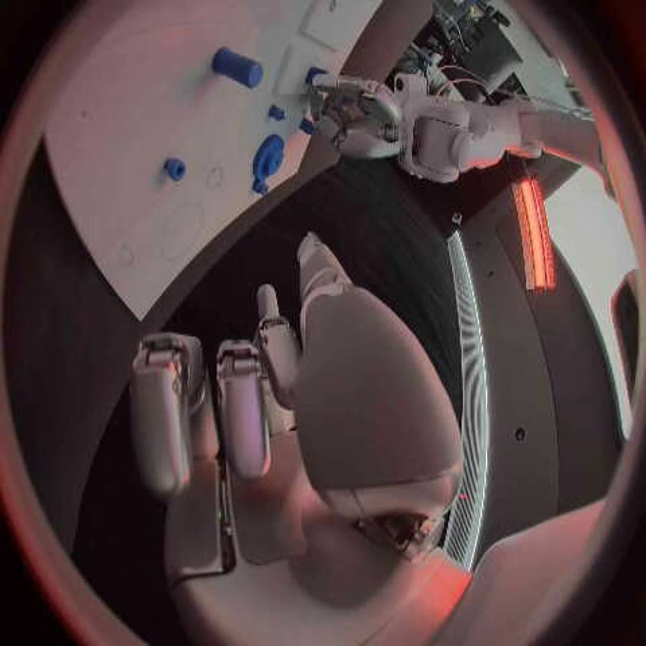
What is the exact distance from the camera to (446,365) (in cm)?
127.7

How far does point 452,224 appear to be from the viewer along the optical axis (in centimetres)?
240.9

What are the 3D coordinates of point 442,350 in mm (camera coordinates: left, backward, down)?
(-1036, -1303, 184)

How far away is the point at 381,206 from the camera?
1.512 metres

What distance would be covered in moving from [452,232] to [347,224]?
8.527 feet

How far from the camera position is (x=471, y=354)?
1.343 meters

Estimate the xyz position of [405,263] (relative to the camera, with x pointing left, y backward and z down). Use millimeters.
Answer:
(-740, -1398, -406)

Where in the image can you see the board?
[121, 120]

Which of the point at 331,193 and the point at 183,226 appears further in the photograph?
the point at 331,193

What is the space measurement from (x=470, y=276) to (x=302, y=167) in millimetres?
2427

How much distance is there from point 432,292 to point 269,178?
5.585 feet

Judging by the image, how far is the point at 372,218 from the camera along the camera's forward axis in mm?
1333

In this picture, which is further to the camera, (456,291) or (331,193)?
(456,291)

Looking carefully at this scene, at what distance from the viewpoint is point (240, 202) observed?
24.7 cm

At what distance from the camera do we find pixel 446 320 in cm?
150.3

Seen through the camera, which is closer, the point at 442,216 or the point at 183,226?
the point at 183,226

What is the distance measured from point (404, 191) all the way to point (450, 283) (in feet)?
3.834

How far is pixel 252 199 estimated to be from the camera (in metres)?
0.275
